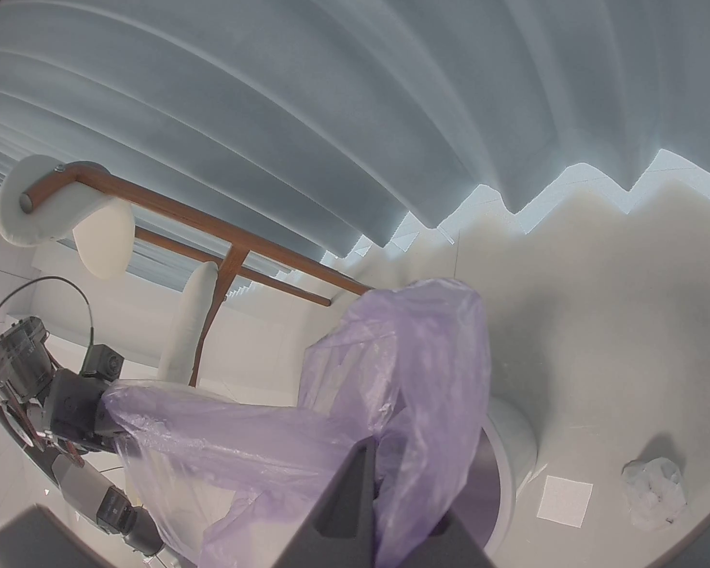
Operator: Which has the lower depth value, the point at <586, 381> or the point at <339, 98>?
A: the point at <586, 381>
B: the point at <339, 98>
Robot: A: the point at <586, 381>
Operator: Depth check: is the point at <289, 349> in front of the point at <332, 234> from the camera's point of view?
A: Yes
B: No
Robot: B: No
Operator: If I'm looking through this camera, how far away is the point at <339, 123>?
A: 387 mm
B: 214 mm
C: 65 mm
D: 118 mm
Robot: A: 387 mm
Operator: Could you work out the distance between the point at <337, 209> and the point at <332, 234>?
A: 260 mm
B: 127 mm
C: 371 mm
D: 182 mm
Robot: D: 182 mm
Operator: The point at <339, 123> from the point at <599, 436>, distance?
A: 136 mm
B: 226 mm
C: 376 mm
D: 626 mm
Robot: D: 626 mm
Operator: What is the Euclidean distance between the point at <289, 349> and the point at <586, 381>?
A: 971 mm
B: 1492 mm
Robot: A: 971 mm
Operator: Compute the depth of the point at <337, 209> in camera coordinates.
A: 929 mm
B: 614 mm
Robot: B: 614 mm
